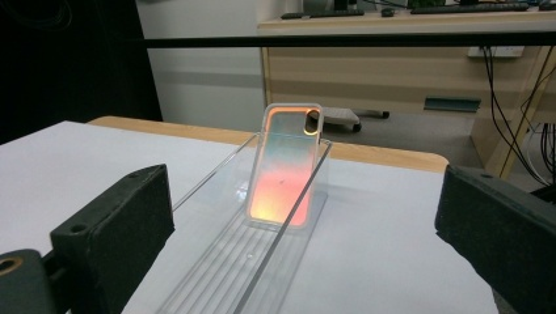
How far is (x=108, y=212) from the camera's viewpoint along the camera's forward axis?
0.213 ft

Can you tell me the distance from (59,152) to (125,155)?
0.443ft

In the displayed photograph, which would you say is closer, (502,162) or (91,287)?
(91,287)

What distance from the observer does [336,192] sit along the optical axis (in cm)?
36.3

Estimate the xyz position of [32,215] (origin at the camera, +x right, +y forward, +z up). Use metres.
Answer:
(-0.311, 0.359, -0.074)

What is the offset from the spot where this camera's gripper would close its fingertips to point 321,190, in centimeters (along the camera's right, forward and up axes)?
(4.1, 20.2, -2.8)

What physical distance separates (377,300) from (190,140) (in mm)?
412

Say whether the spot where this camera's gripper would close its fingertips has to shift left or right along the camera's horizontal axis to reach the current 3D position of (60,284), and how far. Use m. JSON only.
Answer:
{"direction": "left", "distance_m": 0.052}

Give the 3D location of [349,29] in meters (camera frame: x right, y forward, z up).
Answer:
(0.325, 1.263, 0.572)

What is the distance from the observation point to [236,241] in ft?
0.980

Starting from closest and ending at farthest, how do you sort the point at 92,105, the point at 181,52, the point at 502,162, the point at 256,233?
the point at 256,233 → the point at 502,162 → the point at 92,105 → the point at 181,52

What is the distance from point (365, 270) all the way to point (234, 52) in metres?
1.479

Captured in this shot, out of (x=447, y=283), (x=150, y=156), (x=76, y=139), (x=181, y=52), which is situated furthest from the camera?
(x=181, y=52)

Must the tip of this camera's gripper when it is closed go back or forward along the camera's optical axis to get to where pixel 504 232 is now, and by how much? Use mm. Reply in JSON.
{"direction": "back", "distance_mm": 43}

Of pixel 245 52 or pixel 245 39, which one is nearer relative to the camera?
pixel 245 39

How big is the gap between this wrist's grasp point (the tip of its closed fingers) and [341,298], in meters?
0.170

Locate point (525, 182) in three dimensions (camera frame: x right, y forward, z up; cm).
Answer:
(118.2, 134.0, -12.0)

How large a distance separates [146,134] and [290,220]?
1.512 feet

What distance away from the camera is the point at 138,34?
145.7 cm

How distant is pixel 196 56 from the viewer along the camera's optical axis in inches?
64.76

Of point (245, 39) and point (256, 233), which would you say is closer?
point (256, 233)

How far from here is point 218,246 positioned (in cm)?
29.4

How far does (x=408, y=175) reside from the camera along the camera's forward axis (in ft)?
1.265

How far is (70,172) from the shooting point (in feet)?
1.489

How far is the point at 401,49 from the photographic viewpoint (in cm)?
124.3

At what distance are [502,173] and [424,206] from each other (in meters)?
1.363

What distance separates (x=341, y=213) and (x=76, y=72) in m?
1.582
